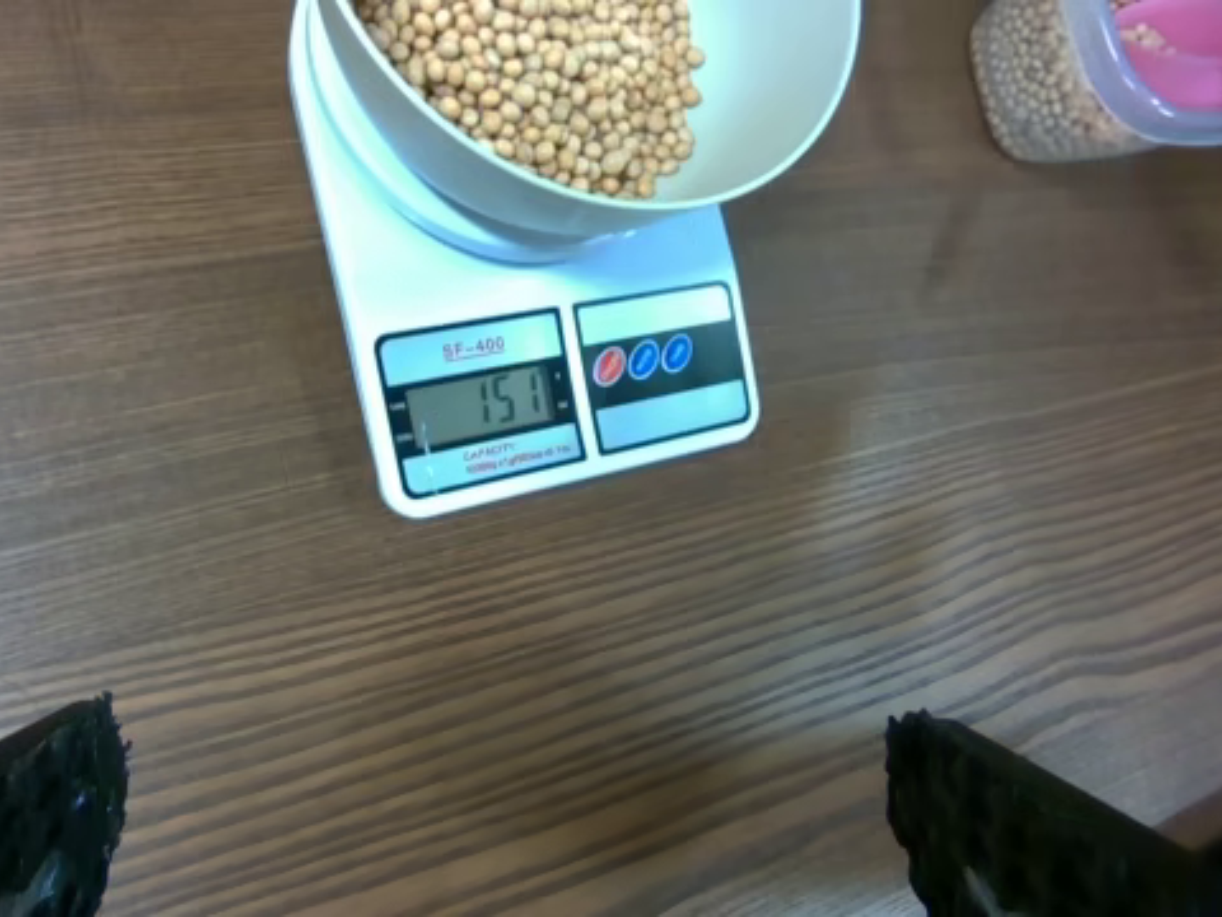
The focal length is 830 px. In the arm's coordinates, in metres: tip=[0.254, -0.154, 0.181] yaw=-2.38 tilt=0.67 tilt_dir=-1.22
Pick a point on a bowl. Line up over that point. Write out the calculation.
Bowl: at (775, 42)
Spot straight below the gripper: (348, 642)
Offset right in the picture ~ 0.123 m
Offset up in the picture ~ 0.200 m
Picture right, in the arm's axes = (cos(yaw), sin(yaw)) = (cos(-2.38), sin(-2.38)) = (-0.724, -0.690)
Picture up, in the arm's axes = (-sin(yaw), cos(yaw)) = (0.690, -0.724)
Move = offset right * picture right + offset up * picture up = 0.123 * (-0.724, -0.690) + 0.200 * (0.690, -0.724) = (0.049, -0.230) m
Goal = tip + move = (0.254, -0.154) + (0.049, -0.230) = (0.303, -0.384) m
Distance to move = sqrt(0.049**2 + (-0.230)**2) = 0.235 m
Lined up already (within 0.02 m)? 0.235 >= 0.02, so no
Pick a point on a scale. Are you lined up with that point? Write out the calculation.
Scale: at (551, 352)
Spot straight below the gripper: (348, 642)
Offset right in the picture ~ 0.063 m
Offset up in the picture ~ 0.101 m
Picture right, in the arm's axes = (cos(yaw), sin(yaw)) = (cos(-2.38), sin(-2.38)) = (-0.724, -0.690)
Picture up, in the arm's axes = (-sin(yaw), cos(yaw)) = (0.690, -0.724)
Move = offset right * picture right + offset up * picture up = 0.063 * (-0.724, -0.690) + 0.101 * (0.690, -0.724) = (0.024, -0.117) m
Goal = tip + move = (0.254, -0.154) + (0.024, -0.117) = (0.278, -0.271) m
Distance to move = sqrt(0.024**2 + (-0.117)**2) = 0.119 m
Lined up (within 0.02 m)? 0.119 >= 0.02, so no
